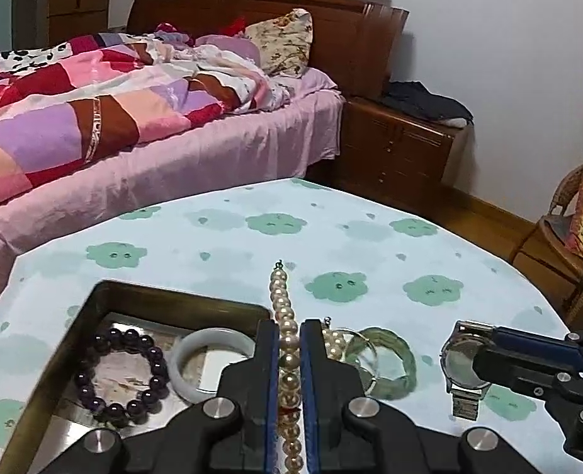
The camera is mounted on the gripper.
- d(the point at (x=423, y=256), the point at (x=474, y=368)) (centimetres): 28.6
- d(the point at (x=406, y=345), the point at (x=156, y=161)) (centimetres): 85.5
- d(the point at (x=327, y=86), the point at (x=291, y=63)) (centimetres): 20.7
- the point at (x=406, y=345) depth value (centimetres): 31.6
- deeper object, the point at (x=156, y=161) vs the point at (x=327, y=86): point at (x=327, y=86)
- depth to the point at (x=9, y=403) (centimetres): 21.0
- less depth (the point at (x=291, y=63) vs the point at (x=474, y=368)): point at (x=474, y=368)
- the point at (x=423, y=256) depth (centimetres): 44.6
